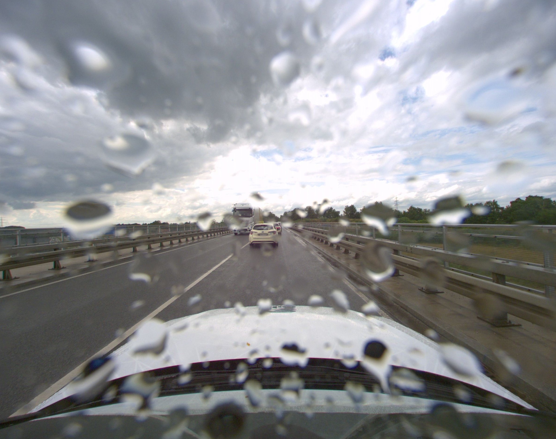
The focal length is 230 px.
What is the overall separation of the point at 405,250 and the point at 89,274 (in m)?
8.70

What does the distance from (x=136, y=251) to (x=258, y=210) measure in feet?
83.1

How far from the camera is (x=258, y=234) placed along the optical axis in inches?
501

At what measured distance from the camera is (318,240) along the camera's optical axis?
51.6ft

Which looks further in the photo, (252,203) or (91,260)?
(252,203)

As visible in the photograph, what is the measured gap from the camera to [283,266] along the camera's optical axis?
7519 millimetres

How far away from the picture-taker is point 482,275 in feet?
106

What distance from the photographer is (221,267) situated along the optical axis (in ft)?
24.7

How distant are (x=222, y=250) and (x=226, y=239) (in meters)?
7.67

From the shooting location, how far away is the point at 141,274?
6.73m

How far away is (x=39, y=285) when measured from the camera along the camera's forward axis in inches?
221

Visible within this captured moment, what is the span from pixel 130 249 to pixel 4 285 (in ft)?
24.0

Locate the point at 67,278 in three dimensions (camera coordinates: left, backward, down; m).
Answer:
(5.88, -6.21, 1.62)

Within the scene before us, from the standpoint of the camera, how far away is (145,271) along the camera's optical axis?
7.02m

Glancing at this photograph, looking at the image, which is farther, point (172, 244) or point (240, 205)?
point (240, 205)

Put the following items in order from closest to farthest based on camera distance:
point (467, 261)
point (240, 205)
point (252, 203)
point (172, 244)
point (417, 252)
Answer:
point (467, 261) → point (417, 252) → point (172, 244) → point (240, 205) → point (252, 203)

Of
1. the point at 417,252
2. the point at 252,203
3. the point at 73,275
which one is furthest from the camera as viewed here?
the point at 252,203

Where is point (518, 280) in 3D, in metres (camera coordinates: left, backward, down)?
(-31.68, -30.32, 7.89)

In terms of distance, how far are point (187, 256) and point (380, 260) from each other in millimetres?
7970

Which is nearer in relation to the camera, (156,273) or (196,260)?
(156,273)

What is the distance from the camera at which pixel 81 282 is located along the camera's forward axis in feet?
19.1

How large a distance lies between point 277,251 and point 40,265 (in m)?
9.08

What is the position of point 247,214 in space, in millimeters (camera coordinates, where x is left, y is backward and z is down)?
(4063, -30230, -637)
